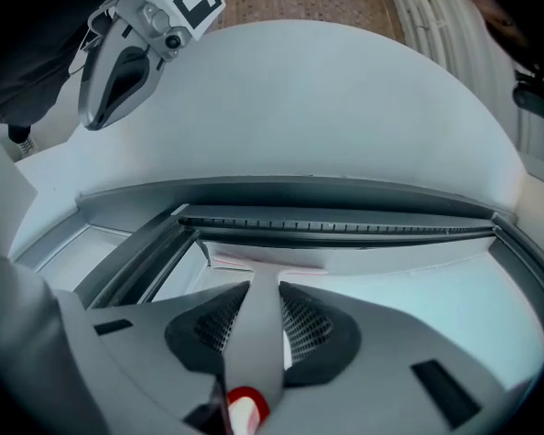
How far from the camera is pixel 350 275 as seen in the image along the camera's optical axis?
179mm

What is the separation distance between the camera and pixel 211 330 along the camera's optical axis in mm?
59

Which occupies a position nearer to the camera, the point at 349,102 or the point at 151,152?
the point at 349,102

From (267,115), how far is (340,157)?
0.126 metres

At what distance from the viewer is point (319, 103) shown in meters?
0.157

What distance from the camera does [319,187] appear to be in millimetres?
181

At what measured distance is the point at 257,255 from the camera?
175 millimetres

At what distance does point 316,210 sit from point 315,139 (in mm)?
107

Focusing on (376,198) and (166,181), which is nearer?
(376,198)

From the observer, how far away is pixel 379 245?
6.06 inches

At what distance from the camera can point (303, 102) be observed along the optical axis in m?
0.159

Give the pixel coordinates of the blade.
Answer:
[263,267]

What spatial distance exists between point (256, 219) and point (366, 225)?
0.440 ft

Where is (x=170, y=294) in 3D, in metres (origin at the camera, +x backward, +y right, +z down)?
(-0.113, -0.105, 0.082)

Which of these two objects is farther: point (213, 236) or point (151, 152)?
point (151, 152)

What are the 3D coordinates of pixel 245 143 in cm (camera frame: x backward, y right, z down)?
(-19.4, -4.0, -11.4)

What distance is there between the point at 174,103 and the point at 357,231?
34.5cm

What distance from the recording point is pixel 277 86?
15.0 centimetres
